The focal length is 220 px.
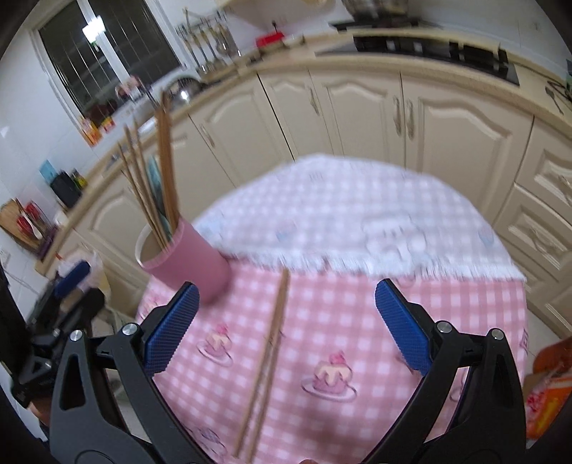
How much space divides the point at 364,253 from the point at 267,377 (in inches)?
7.02

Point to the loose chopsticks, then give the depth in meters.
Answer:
(276, 323), 0.228 meters

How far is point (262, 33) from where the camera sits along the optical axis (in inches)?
51.80

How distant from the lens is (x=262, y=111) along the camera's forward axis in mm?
1145

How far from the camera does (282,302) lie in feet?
0.80

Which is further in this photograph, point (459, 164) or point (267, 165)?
point (267, 165)

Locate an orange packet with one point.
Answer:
(547,393)

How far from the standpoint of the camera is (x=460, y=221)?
217 mm

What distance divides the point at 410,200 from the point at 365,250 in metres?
0.10

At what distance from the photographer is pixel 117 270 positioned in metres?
0.99

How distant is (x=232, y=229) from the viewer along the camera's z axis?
1.141 feet

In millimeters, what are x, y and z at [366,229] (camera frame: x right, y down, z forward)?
(98, 12, 264)

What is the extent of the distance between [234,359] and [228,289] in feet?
0.32

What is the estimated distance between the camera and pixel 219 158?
113.0 centimetres

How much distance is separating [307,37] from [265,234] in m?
1.54

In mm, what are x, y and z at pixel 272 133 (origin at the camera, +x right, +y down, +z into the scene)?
(-96, -521, 1265)

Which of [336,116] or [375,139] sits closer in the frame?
[375,139]

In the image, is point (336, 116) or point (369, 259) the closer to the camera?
point (369, 259)

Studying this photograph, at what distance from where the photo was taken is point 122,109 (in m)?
1.08

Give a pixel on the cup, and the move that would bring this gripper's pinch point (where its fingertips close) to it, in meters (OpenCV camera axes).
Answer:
(186, 264), offset (-0.116, 0.014, 0.098)
